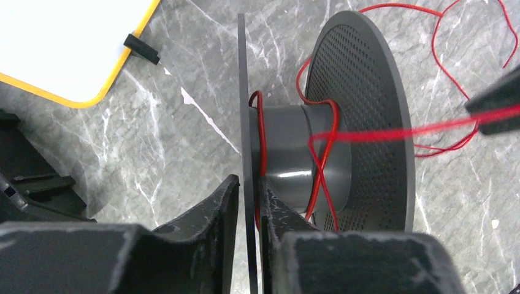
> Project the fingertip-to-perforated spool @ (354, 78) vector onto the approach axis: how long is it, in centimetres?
about 4.4 cm
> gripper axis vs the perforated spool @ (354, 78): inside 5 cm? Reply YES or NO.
NO
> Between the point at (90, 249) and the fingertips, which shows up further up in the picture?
the fingertips
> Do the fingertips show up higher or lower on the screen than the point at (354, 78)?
lower
